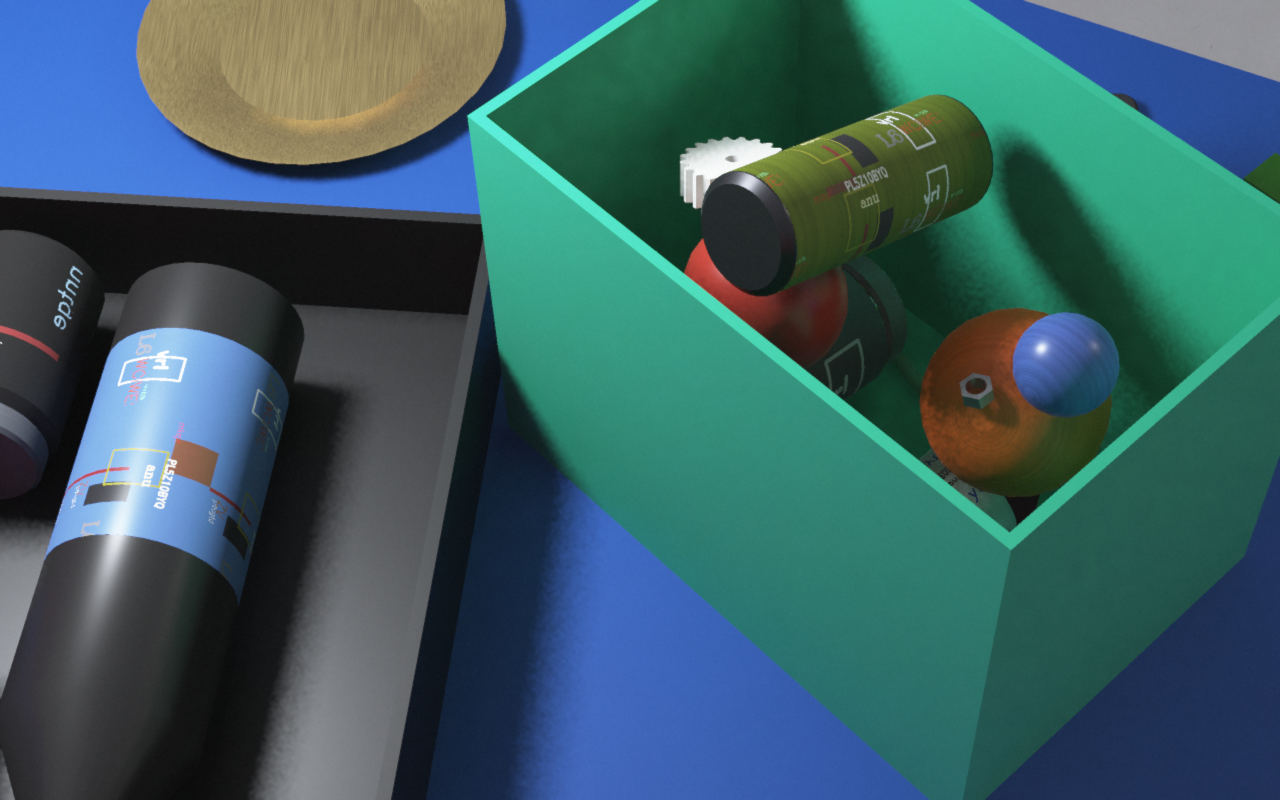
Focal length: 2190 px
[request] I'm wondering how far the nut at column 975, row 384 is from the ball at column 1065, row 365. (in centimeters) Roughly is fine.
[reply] The ball at column 1065, row 365 and the nut at column 975, row 384 sit about 5cm from each other.
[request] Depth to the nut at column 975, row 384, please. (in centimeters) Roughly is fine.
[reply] The depth of the nut at column 975, row 384 is 92cm.
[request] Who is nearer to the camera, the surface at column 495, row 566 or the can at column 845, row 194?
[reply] From the camera's viewpoint, the closer of the surface at column 495, row 566 and the can at column 845, row 194 is the can at column 845, row 194.
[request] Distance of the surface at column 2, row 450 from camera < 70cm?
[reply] no
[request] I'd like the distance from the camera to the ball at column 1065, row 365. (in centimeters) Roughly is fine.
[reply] The ball at column 1065, row 365 is at a depth of 88cm.
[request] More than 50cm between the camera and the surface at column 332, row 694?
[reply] yes
